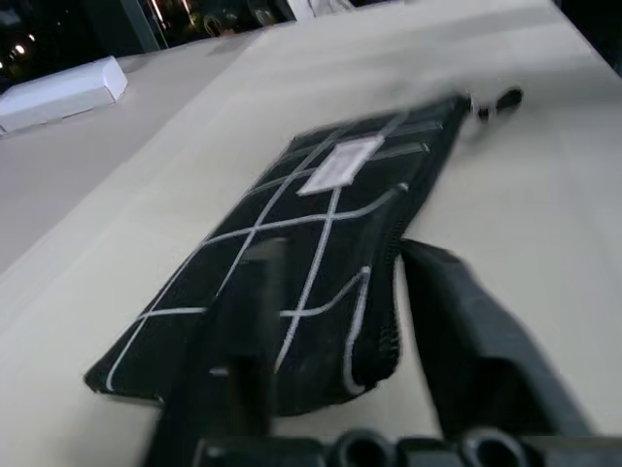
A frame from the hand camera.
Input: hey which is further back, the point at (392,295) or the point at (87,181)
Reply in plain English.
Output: Measured from the camera, the farther of the point at (392,295) and the point at (87,181) is the point at (87,181).
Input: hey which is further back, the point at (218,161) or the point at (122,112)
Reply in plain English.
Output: Measured from the camera, the farther of the point at (218,161) and the point at (122,112) is the point at (122,112).
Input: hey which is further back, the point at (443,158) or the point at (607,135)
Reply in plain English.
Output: Measured from the camera, the farther of the point at (443,158) and the point at (607,135) is the point at (607,135).
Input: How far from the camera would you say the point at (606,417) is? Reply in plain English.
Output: The z-distance from the camera to the point at (606,417) is 111mm.
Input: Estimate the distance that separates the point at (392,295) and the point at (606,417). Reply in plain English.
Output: The direct distance between the point at (392,295) and the point at (606,417) works out to 78mm.
